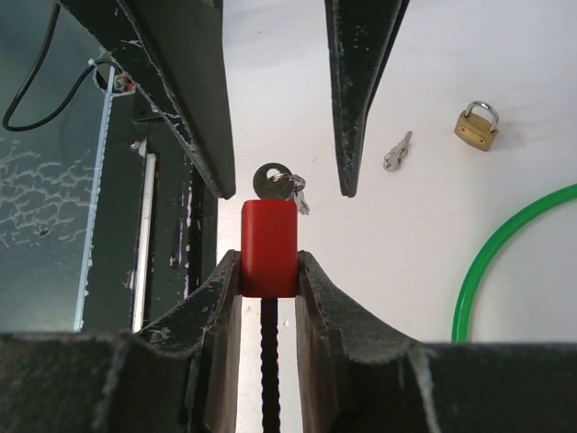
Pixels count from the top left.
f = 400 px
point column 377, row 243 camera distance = 14.9 inches
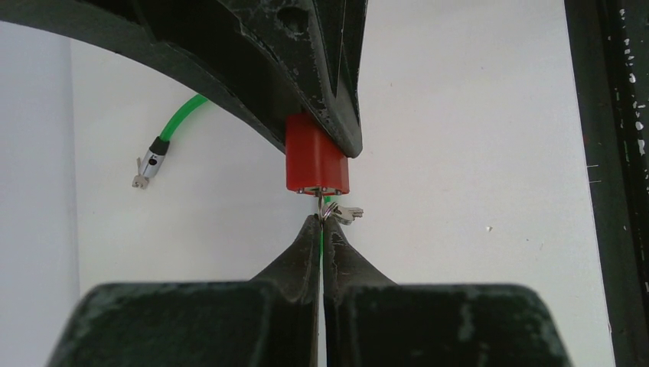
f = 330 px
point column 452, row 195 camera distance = 11.1 inches
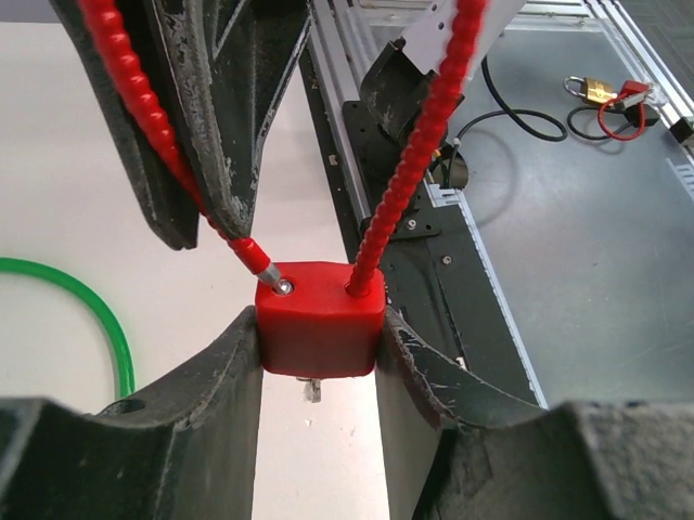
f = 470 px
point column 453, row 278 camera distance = 19.5 inches
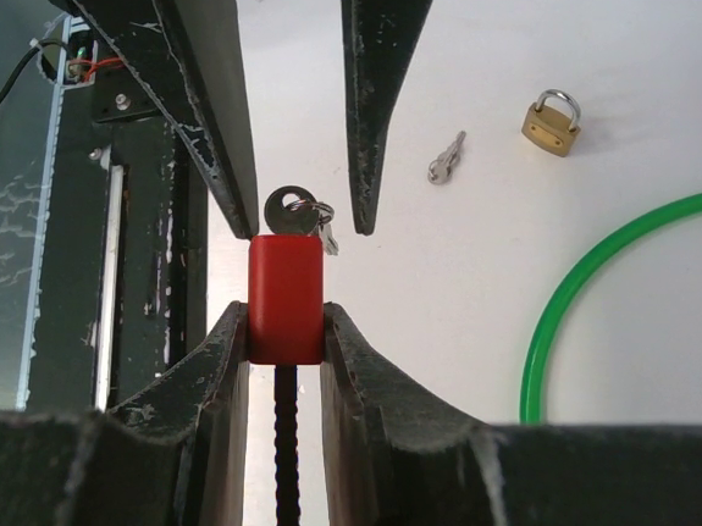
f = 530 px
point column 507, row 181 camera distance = 15.6 inches
